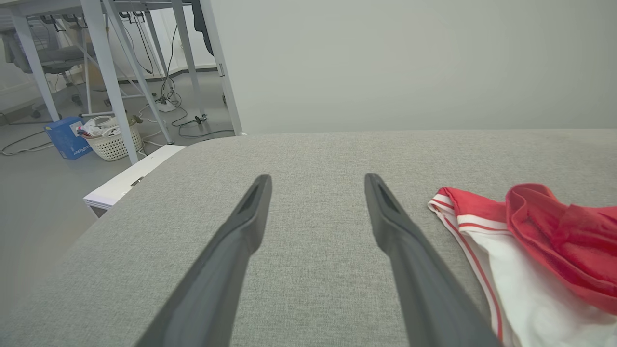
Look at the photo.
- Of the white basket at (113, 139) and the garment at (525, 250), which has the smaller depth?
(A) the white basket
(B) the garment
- (B) the garment
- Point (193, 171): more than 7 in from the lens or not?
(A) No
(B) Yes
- (B) Yes
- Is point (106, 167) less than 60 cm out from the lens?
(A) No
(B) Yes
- (A) No
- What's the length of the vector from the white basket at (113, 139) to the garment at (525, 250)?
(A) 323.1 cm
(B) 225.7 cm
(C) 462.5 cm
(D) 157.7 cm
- (D) 157.7 cm
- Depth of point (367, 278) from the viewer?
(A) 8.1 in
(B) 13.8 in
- (A) 8.1 in
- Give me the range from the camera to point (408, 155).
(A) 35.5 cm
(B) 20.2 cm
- (A) 35.5 cm
